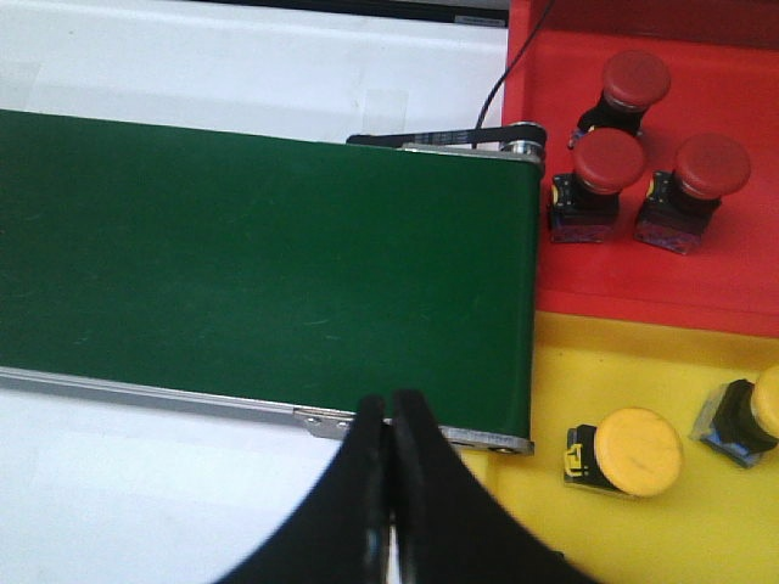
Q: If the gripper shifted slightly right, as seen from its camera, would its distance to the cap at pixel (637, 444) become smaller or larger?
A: Smaller
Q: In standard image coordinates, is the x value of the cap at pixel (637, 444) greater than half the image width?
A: Yes
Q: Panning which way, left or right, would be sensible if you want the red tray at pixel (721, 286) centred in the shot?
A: Right
